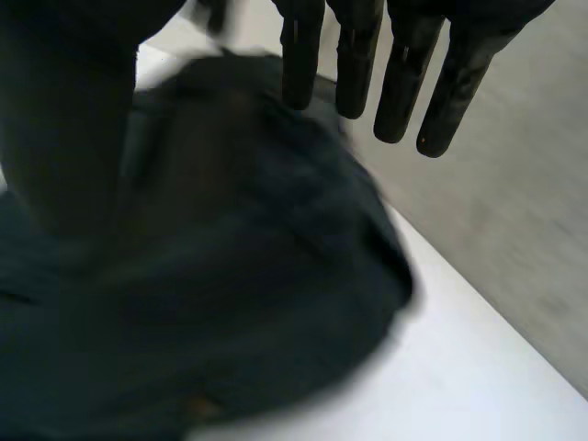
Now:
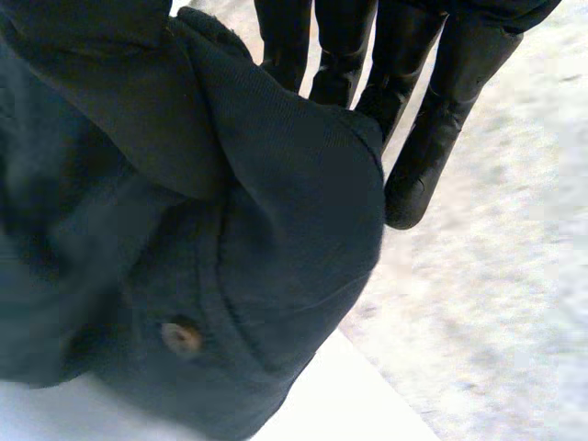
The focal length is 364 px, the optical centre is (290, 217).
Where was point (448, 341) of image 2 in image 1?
out of view
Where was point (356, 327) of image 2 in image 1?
[538, 323]
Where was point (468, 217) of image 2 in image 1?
out of view
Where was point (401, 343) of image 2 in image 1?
out of view
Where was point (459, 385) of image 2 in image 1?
out of view
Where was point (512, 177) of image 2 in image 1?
out of view
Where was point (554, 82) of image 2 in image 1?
out of view
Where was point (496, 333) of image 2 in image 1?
out of view
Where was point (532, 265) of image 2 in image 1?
out of view
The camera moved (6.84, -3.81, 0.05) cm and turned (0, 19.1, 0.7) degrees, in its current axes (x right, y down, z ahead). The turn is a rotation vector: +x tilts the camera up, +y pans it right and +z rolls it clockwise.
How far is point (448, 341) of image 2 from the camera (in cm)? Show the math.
Match in image 1: out of view, so can't triangulate
Depth by eye ≈ 61.5 cm
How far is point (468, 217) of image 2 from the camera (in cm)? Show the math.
Match in image 1: out of view, so can't triangulate
Depth by eye ≈ 61.2 cm
